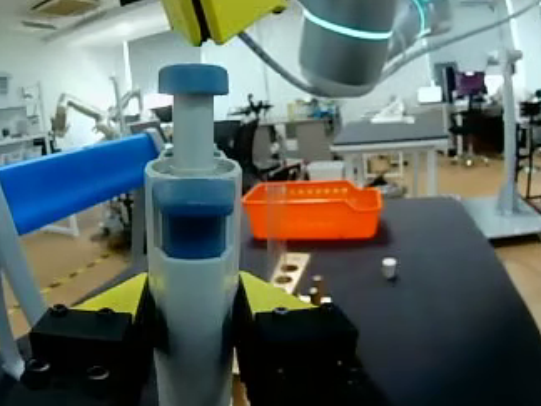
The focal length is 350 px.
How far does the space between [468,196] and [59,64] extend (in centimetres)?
586.9

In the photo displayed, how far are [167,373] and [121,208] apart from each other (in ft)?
10.657

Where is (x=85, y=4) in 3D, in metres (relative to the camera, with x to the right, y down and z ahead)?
(-2.200, -2.430, 3.421)

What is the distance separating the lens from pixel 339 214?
706mm

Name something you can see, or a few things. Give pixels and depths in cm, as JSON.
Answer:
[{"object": "pipette", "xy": [191, 296], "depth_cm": 9.3}]

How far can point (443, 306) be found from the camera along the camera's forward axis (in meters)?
0.453

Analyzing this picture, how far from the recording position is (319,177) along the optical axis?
3.997m

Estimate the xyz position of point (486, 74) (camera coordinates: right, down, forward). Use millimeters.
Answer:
(3472, -1738, 4512)

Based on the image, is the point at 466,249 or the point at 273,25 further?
the point at 273,25

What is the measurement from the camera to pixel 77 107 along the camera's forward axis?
257.3 cm

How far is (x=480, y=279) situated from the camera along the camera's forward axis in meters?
0.490

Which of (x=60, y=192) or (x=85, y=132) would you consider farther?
(x=85, y=132)

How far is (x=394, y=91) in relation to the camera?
195.18 inches

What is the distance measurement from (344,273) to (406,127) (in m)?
2.014

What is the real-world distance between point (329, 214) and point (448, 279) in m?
0.280

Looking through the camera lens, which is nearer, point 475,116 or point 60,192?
point 60,192

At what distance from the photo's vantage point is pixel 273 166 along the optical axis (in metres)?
2.933

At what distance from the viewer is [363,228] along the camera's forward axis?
2.318ft
